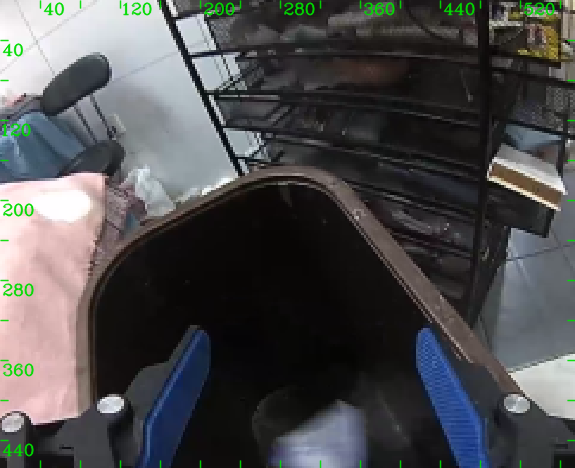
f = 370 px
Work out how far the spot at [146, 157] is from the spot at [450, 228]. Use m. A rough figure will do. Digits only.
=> 1.19
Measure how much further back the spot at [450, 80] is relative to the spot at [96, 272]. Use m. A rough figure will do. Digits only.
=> 0.12
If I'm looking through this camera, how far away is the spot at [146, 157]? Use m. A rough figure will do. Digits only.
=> 1.35
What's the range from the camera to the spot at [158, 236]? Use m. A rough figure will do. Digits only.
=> 0.28
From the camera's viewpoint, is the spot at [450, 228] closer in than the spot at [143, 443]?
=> No.
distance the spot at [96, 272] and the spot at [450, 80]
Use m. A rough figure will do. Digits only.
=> 0.41
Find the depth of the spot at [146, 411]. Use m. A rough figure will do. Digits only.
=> 0.07
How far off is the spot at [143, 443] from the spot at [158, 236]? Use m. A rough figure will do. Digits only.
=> 0.23
